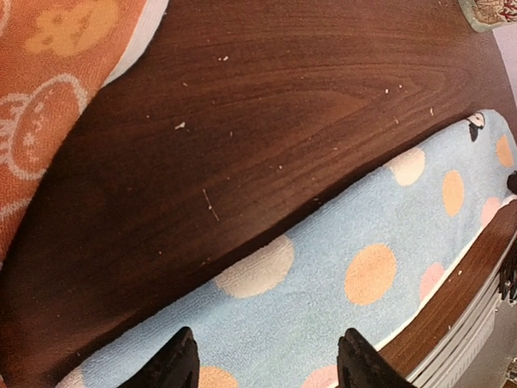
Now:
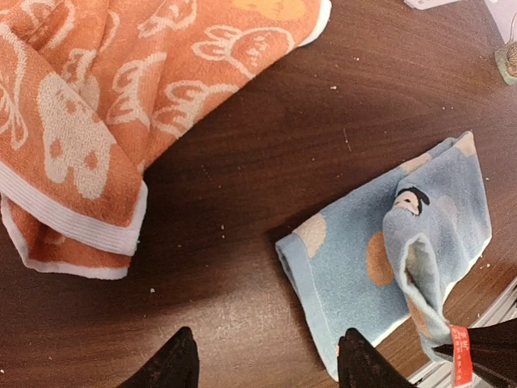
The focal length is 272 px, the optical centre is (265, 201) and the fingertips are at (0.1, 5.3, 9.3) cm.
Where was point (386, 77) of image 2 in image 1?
[281, 71]
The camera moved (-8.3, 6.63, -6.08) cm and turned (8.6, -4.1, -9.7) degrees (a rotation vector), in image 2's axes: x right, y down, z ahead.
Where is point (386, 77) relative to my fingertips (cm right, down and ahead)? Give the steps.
Match in image 1: (281, 71)
Lens distortion: too large to triangulate
Depth by eye ~ 22.3 cm
Right of the camera ~ 11.5 cm
Down from the camera ~ -11.9 cm
From the fingertips = (right, down, depth) - fingertips = (11.5, -11.9, 22.3) - (0.1, 5.3, 9.3) = (11.4, -17.2, 13.0) cm
Would closing now pinch that exact spot? no
